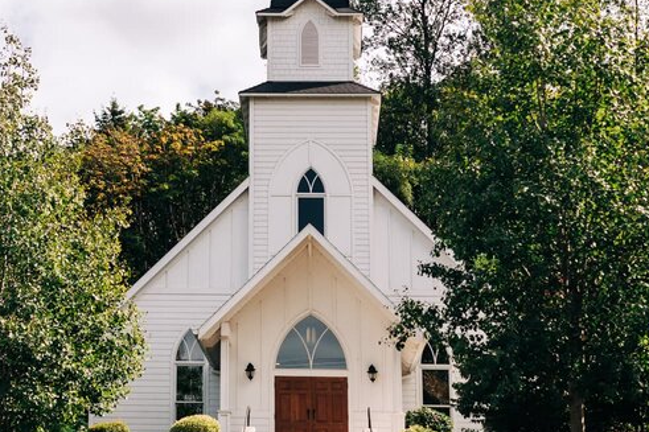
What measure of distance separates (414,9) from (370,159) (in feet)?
60.8

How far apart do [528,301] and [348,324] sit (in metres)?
7.63

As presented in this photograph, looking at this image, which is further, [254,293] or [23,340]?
[254,293]

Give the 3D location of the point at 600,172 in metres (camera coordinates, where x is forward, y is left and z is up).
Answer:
(17.29, -4.47, 0.70)

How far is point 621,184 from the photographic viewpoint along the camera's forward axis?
17443 millimetres

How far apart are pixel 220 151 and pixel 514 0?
28.4m

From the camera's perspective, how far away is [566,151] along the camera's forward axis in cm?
1761

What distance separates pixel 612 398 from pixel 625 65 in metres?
5.65

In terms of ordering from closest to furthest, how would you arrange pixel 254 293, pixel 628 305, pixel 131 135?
pixel 628 305 < pixel 254 293 < pixel 131 135

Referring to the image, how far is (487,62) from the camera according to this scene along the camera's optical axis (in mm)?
19263

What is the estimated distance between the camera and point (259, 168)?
2934 centimetres

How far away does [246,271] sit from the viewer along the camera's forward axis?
94.3 feet

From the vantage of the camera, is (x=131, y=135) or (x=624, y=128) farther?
(x=131, y=135)

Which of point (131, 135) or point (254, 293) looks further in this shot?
point (131, 135)

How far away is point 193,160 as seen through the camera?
4499 cm

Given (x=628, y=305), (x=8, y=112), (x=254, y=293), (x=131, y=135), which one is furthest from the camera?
(x=131, y=135)

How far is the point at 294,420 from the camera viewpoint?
24866 mm

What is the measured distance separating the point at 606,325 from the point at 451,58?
29732 millimetres

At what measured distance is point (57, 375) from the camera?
63.1 ft

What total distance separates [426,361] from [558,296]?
31.5 feet

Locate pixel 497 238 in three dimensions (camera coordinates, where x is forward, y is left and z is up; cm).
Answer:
(1709, -279, -37)

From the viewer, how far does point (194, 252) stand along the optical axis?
2886cm

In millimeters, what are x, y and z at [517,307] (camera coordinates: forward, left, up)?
(18065, -3285, -1563)
